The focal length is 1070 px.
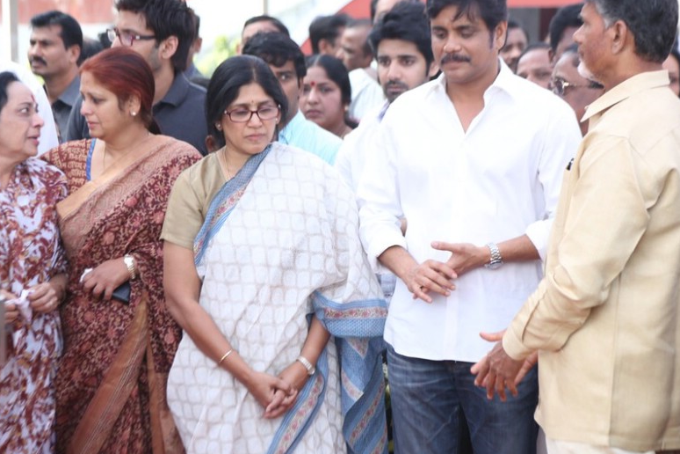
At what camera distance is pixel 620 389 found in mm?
2786

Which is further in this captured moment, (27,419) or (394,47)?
(394,47)

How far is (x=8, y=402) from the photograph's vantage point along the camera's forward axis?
377 centimetres

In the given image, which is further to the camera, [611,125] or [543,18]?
[543,18]

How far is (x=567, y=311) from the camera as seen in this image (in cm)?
279

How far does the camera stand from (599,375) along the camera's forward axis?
2.80 meters

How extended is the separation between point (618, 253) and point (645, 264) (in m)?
0.12

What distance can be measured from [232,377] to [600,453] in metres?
1.37

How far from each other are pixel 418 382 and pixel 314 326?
0.44m

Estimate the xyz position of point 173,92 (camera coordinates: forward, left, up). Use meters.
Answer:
(4.67, 0.73, 0.59)

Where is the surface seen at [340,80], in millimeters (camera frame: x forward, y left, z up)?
(5493, -2, 753)

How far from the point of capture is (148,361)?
154 inches

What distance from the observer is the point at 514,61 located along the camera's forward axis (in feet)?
21.5

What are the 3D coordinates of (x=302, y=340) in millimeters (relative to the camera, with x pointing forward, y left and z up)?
(3731, 131, -399)

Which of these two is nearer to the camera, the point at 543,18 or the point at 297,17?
the point at 543,18

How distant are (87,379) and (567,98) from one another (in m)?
2.29

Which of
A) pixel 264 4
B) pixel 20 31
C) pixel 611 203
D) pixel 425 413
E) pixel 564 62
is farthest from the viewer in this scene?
pixel 264 4

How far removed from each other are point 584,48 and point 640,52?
0.15 m

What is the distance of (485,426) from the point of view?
348 centimetres

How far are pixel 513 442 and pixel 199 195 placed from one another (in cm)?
136

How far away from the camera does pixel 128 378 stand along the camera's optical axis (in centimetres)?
388

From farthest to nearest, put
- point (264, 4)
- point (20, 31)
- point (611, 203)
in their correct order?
point (264, 4) → point (20, 31) → point (611, 203)

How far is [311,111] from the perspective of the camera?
5533 millimetres
